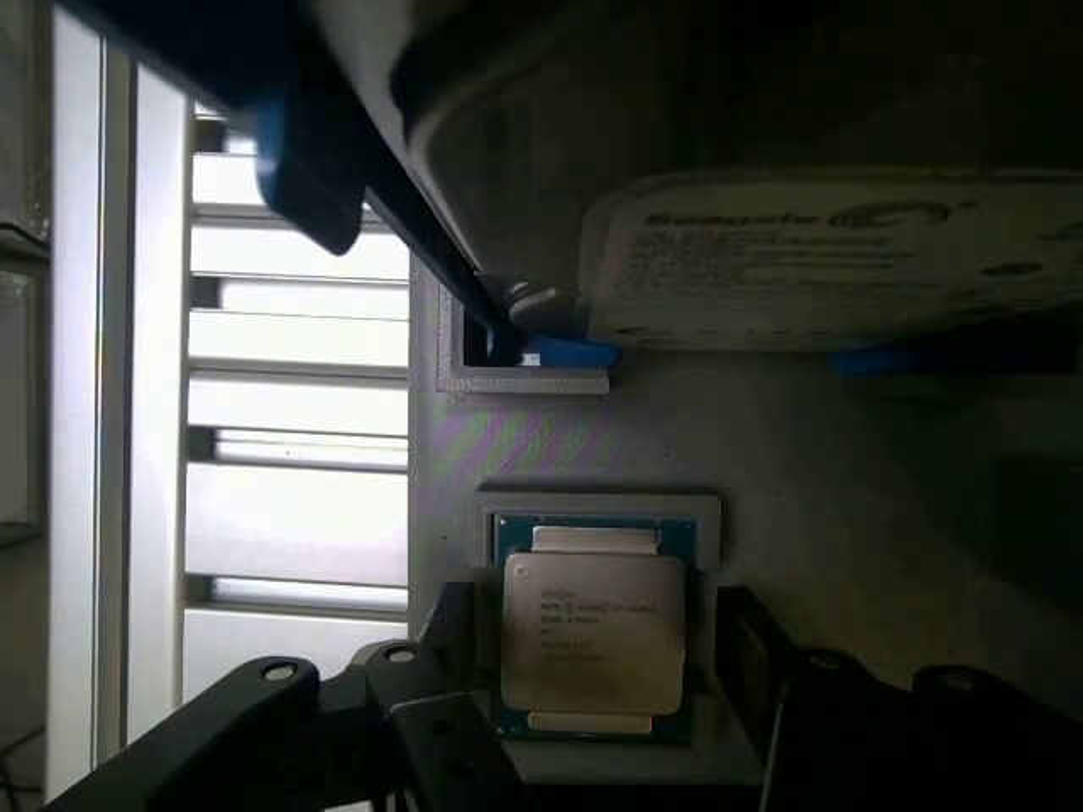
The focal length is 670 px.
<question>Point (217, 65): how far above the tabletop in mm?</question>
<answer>137</answer>
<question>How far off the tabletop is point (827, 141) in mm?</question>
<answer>128</answer>
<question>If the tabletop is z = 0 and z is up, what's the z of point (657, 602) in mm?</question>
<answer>17</answer>
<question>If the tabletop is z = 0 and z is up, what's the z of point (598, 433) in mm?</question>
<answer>0</answer>
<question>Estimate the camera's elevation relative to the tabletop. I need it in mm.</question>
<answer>168</answer>
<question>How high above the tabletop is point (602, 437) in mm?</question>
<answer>0</answer>
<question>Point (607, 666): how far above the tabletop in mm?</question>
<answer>18</answer>
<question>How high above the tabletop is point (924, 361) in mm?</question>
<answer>23</answer>
